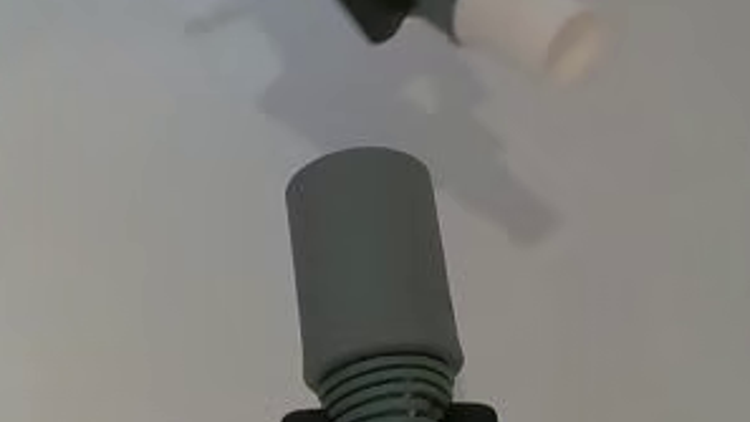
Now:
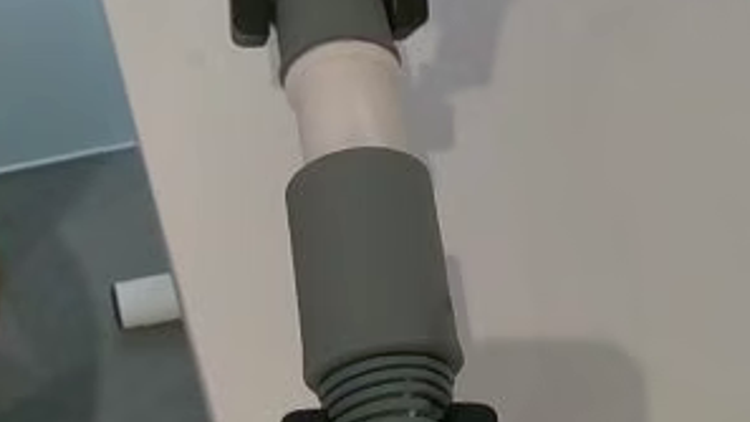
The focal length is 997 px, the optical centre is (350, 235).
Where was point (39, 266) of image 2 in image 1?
out of view
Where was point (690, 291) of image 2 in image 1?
out of view
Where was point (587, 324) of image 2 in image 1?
out of view
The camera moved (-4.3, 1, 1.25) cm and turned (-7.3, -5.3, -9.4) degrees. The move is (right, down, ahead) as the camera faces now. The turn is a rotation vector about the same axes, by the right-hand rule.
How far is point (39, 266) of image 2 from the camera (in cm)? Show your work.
Match in image 1: out of view, so can't triangulate
Estimated depth ≈ 117.0 cm
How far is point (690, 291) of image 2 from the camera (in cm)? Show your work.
Match in image 1: out of view, so can't triangulate
Estimated depth ≈ 31.4 cm
